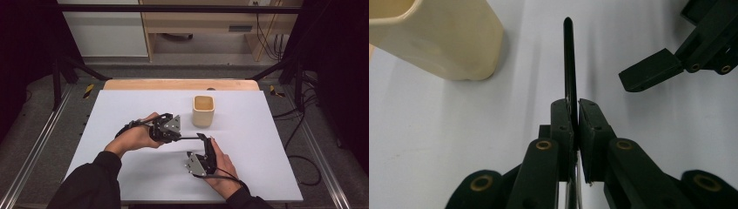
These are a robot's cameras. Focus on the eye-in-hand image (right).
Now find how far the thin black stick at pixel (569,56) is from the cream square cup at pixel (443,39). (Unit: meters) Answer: About 0.107 m.
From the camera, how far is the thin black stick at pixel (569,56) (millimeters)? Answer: About 108 mm.
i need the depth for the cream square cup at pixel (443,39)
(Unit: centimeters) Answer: About 14.8 cm from the camera.
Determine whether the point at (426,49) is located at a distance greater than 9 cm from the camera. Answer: Yes.
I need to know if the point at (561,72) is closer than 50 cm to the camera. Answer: Yes.
